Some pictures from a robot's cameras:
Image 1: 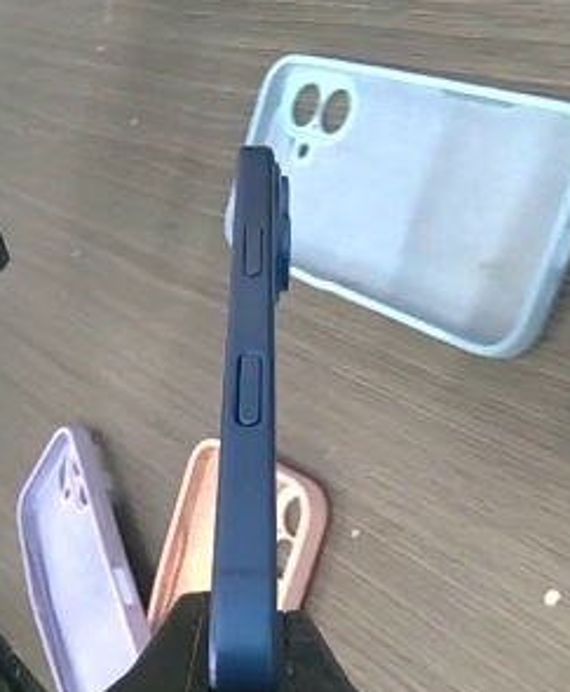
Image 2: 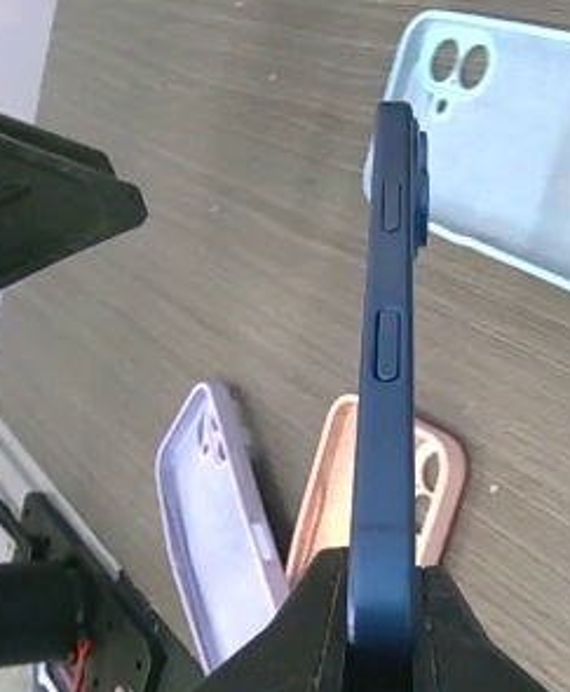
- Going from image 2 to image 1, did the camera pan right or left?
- right
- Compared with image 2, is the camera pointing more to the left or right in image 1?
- right
